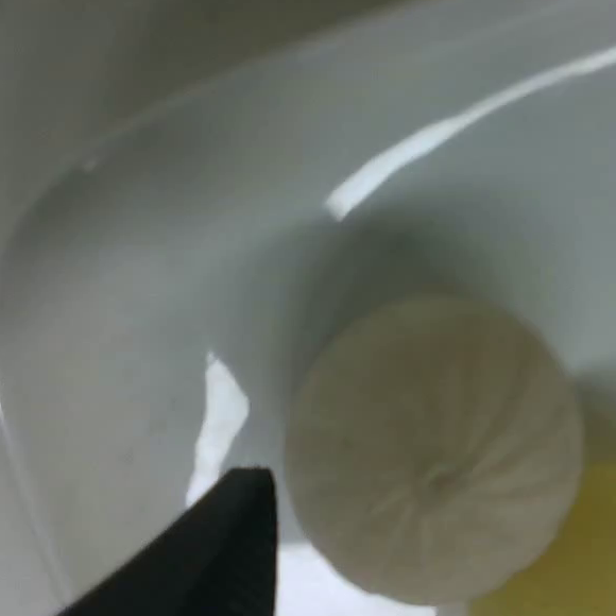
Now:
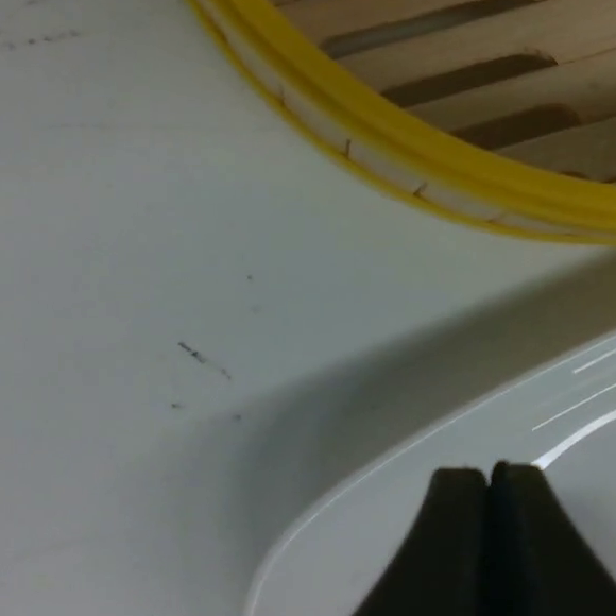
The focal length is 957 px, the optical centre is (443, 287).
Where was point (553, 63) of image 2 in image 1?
out of view
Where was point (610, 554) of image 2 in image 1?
[508, 272]
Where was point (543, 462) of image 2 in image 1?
[439, 134]
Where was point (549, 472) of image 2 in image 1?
[446, 149]
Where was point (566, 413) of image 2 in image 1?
[484, 65]
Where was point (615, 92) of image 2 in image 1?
out of view
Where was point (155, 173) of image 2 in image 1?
out of view
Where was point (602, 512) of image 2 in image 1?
[508, 214]
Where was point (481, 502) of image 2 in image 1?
on the gripper
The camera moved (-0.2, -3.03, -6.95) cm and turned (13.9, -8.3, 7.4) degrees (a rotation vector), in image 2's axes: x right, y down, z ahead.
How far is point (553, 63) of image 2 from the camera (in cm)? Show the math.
Same point in image 1: out of view, so can't triangulate
Depth by eye ≈ 21.1 cm
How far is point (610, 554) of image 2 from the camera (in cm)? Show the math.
Same point in image 1: (508, 272)
Lens distortion: small
Corrected for the turn = (508, 272) rotated by (-13.9, 8.3, -7.4) degrees = (666, 492)
Parallax in y = 492 - 554 = -62 px
Pixels from centre = 492 - 287 = 205 px
Depth = (focal length · move down - pixels from centre · move ahead) / parallax = (957 · (-3.03) - 205 · (-6.95)) / (-62) = (-2899.71 - (-1424.75)) / (-62) = -1474.96 / (-62) = 23.8 cm
